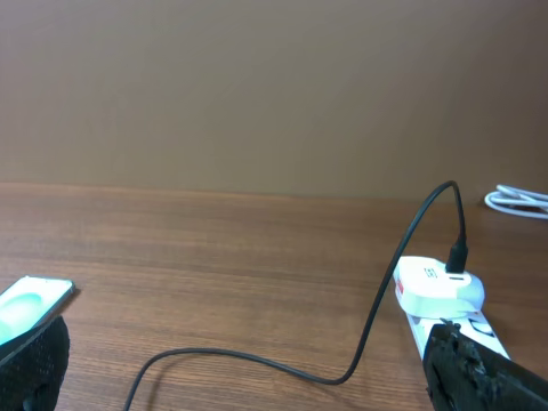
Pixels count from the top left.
Q1. Need to know the nearer one: the point at column 128, row 212 or the point at column 283, row 267. Answer in JSON.
A1. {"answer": "point at column 283, row 267"}

Q2. whats closer to the camera the point at column 317, row 303 or the point at column 426, row 231
Answer in JSON.
A2. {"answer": "point at column 317, row 303"}

Q3. I'd like the distance from the camera to the point at column 62, row 308. I need it in centimetres. Answer in JSON.
A3. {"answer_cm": 36.5}

Q4. Tell me the distance between the camera and the point at column 140, row 182. I need it in centimetres. Answer in JSON.
A4. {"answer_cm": 65.5}

Q5. From the camera's point of view, is the point at column 458, row 281 more than 20 cm away? Answer in JSON.
A5. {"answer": true}

Q6. How far is the point at column 283, row 267 away from the point at column 62, row 308 in centimetres? Answer in JSON.
A6. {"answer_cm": 24.7}

